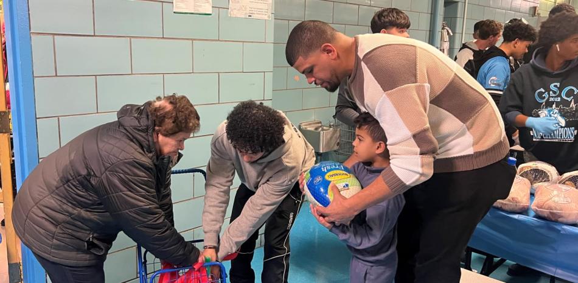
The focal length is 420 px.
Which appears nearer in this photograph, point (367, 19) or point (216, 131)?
point (216, 131)

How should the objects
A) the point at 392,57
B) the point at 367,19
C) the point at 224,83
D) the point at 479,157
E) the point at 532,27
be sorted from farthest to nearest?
the point at 367,19 > the point at 532,27 > the point at 224,83 > the point at 479,157 > the point at 392,57

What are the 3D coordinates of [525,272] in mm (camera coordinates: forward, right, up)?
(2799, 1570, -867)

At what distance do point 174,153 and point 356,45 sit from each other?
2.57 feet

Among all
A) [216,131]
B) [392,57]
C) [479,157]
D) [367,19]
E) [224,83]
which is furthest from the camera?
[367,19]

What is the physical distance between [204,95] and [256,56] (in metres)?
0.46

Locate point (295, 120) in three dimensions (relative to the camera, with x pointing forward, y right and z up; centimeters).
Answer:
(384, 6, 19)

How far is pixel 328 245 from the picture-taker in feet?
10.4

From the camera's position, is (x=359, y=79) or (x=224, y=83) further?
(x=224, y=83)

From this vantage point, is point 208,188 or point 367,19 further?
point 367,19

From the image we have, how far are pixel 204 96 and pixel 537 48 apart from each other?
6.48 ft

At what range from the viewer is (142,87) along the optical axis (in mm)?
2244

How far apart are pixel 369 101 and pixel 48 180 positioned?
1.16 m

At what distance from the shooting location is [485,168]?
1.45 metres

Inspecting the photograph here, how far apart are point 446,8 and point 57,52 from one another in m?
4.79

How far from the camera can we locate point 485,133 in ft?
4.64

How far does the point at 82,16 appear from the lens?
1965 mm

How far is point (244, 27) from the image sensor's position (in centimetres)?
262

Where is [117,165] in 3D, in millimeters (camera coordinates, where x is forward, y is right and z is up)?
(1426, -580, -80)

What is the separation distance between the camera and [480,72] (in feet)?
10.7

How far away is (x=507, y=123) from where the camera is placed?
282 cm

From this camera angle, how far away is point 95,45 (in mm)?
2031

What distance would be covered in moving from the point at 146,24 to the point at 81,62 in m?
0.39
